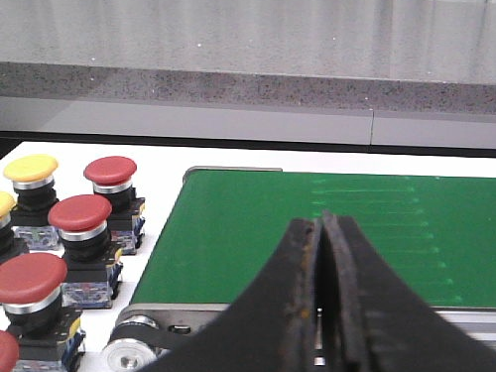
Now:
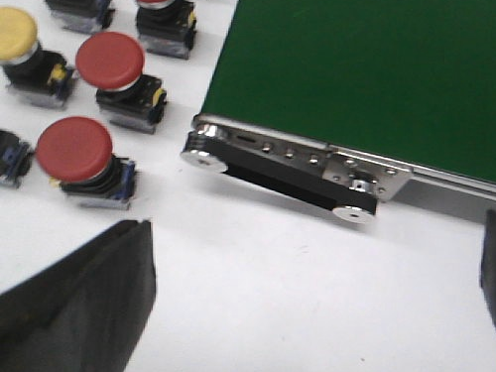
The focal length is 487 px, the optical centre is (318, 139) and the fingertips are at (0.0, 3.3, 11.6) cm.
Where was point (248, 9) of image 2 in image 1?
[175, 223]
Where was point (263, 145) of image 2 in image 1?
[198, 329]
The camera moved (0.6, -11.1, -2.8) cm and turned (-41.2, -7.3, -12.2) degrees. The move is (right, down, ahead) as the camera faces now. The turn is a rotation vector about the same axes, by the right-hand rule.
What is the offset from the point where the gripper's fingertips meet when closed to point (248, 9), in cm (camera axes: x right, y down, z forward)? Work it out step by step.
Same point in image 1: (175, 223)
Lens distortion: small
With the camera's turn undone = (175, 223) rotated by (41.2, 7.3, 12.2) degrees = (250, -186)
Shift in y = -186 - 9 = -195 px
Pixels from centre = -186 - 139 = -325 px
Depth = (focal length · move down - pixels from centre · move ahead) / shift = (487 · (-11.1) - (-325) · (-2.8)) / (-195) = (-5405.7 - 910) / (-195) = -6315.7 / (-195) = 32.4 cm
Right of the camera = (x - centre x) · depth / focal length = (248 - 318) · 32.4 / 487 = -4.7 cm
Down from the camera = (y - centre y) · depth / focal length = (9 - 139) · 32.4 / 487 = -8.6 cm
Offset = (right, down, depth) - fingertips = (-4.7, -8.6, 32.4) - (0.0, 3.3, 11.6) = (-4.7, -11.9, 20.8) cm
Between the fingers? no
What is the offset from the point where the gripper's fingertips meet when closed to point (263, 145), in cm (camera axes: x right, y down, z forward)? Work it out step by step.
Same point in image 1: (198, 329)
Lens distortion: small
With the camera's turn undone = (198, 329) rotated by (41.2, 7.3, 12.2) degrees = (266, -58)
Shift in y = -58 - 145 = -203 px
Pixels from centre = -58 - 139 = -197 px
Depth = (focal length · move down - pixels from centre · move ahead) / shift = (487 · (-11.1) - (-197) · (-2.8)) / (-203) = (-5405.7 - 551.6) / (-203) = -5957.3 / (-203) = 29.3 cm
Right of the camera = (x - centre x) · depth / focal length = (263 - 318) · 29.3 / 487 = -3.3 cm
Down from the camera = (y - centre y) · depth / focal length = (145 - 139) · 29.3 / 487 = 0.4 cm
Offset = (right, down, depth) - fingertips = (-3.3, 0.4, 29.3) - (0.0, 3.3, 11.6) = (-3.3, -2.9, 17.7) cm
Between the fingers? no
